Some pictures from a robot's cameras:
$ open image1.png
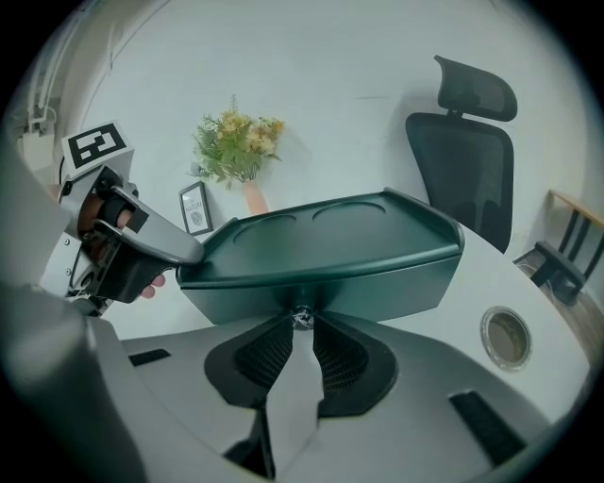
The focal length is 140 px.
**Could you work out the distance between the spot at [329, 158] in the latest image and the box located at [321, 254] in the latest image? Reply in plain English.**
It comes to 0.407 m.

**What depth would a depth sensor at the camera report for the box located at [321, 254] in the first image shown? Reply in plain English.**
Maybe 0.115 m.

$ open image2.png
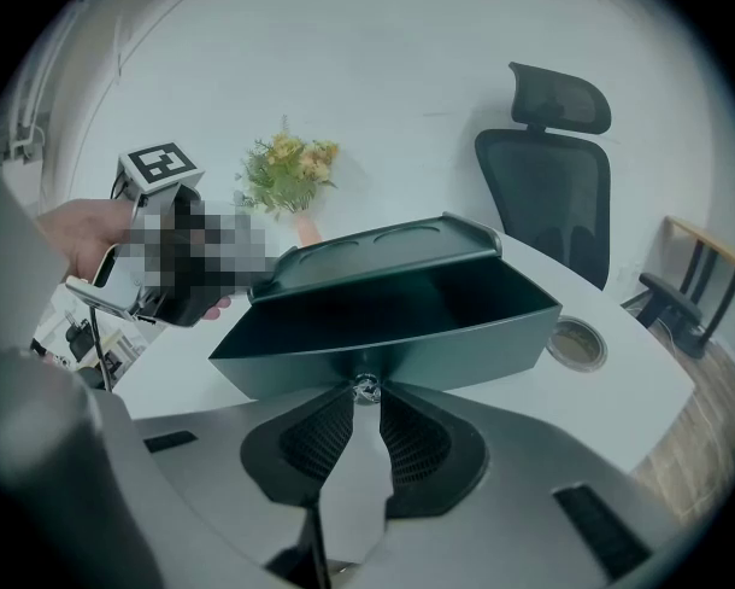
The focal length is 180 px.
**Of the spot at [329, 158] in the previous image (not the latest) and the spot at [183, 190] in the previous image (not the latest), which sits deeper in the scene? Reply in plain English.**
The spot at [183, 190] in the previous image (not the latest) lies farther out.

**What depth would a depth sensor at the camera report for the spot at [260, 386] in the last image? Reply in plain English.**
Roughly 0.126 m.

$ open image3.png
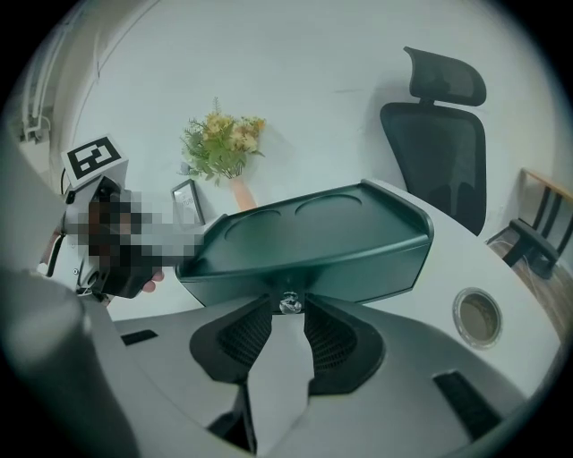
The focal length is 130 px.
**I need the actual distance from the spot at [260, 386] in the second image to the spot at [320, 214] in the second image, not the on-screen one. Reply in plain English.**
0.506 m

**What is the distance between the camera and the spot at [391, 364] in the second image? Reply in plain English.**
The camera is 0.111 m from the spot at [391, 364] in the second image.

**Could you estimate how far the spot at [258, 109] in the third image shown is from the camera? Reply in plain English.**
Around 0.352 m.

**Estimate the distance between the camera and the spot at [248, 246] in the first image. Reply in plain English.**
Roughly 0.145 m from the viewpoint.

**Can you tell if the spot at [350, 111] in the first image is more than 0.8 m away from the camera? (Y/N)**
N

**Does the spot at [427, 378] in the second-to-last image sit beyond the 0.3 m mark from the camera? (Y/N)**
N

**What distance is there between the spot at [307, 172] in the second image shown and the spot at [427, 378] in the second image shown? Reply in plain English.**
It's about 0.436 m.

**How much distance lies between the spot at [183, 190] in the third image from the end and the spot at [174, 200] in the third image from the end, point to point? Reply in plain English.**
0.097 m or so.

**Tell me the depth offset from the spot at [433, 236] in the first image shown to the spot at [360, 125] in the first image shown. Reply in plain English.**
0.258 m behind.

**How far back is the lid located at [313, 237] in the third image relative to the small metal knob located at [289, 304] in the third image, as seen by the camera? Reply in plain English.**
My estimate is 0.024 m.

